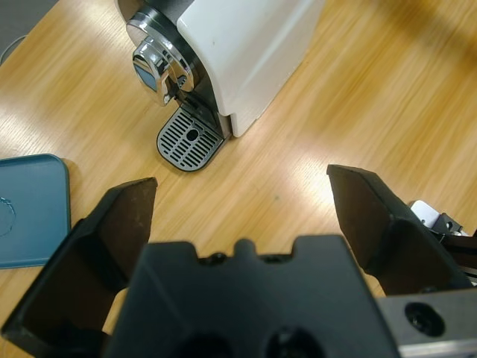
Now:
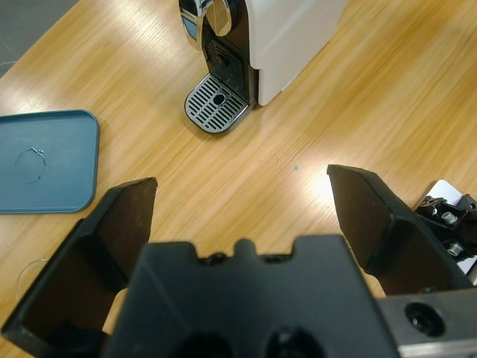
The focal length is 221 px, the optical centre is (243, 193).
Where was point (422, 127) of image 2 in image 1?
[398, 146]
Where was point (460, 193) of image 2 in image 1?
[437, 212]
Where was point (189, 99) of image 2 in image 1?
[161, 136]
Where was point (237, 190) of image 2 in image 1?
[219, 225]
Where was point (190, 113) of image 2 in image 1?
[163, 152]
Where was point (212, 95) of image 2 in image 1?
[185, 130]
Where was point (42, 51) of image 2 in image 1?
out of view
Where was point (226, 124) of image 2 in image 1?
[202, 161]
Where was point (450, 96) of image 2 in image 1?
[424, 112]
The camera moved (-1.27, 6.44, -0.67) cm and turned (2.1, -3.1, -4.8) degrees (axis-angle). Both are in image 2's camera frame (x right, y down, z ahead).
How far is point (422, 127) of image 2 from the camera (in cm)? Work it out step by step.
Match in image 1: (398, 146)
Lens distortion: small
Without the rotation = (398, 146) rotated by (-2.1, 3.1, 4.8) degrees = (419, 167)
Parallax in y = 167 − 127 = 40 px
Pixels from centre = 167 − 193 = -26 px
Depth = (focal length × move down − pixels from centre × move ahead) ÷ parallax = (221 × 6.44 − (-26) × (-0.67)) ÷ 40 = (1423.24 − 17.42) ÷ 40 = 1405.82 ÷ 40 = 35.1 cm
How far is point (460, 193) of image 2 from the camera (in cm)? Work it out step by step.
Match in image 1: (437, 212)
Lens distortion: small
Without the rotation = (437, 212) rotated by (-2.1, 3.1, 4.8) degrees = (458, 239)
Parallax in y = 239 − 193 = 46 px
Pixels from centre = 239 − 193 = 46 px
Depth = (focal length × move down − pixels from centre × move ahead) ÷ parallax = (221 × 6.44 − 46 × (-0.67)) ÷ 46 = (1423.24 − (-30.82)) ÷ 46 = 1454.06 ÷ 46 = 31.6 cm
